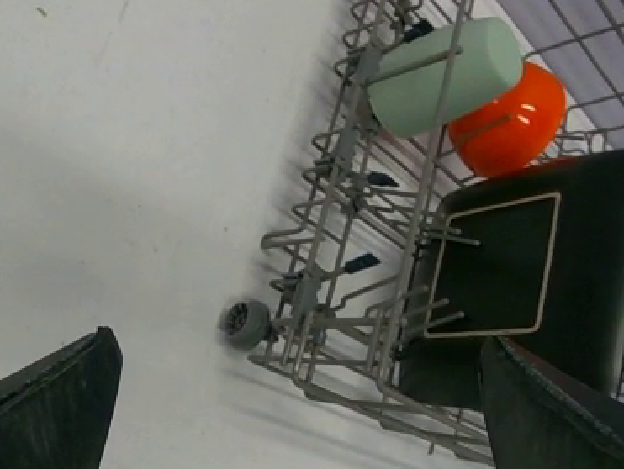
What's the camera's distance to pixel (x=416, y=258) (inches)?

About 22.7in.

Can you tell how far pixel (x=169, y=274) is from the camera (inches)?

About 17.6in.

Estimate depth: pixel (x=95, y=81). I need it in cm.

About 42.3cm.

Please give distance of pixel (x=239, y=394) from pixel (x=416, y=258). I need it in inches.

About 7.9in.

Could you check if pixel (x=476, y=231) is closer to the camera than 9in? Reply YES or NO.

NO.

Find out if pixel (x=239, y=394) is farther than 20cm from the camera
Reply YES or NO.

YES.

